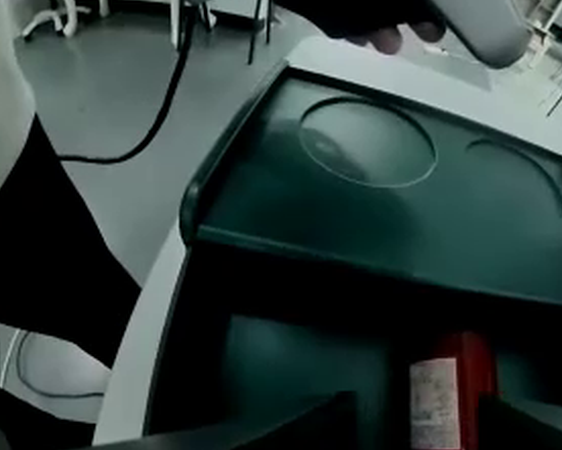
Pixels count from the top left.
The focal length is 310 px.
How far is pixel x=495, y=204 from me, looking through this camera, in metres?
0.142 m
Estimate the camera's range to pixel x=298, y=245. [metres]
0.127 m
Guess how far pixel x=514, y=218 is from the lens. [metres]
0.136 m
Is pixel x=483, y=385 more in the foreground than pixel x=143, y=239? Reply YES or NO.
YES
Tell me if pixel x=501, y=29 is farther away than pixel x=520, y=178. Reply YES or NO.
NO
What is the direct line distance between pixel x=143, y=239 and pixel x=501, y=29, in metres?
1.194 m
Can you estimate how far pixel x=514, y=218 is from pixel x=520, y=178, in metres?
0.043 m
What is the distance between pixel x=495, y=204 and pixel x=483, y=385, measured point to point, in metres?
0.100 m
